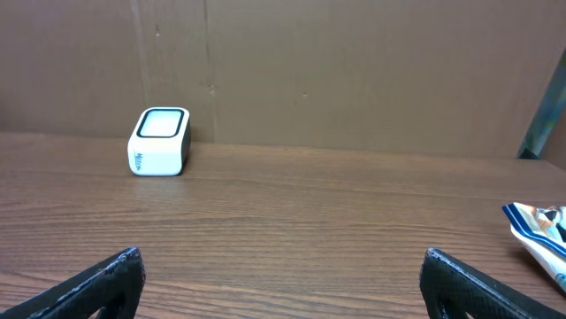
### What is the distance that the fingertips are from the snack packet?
~14.9 inches

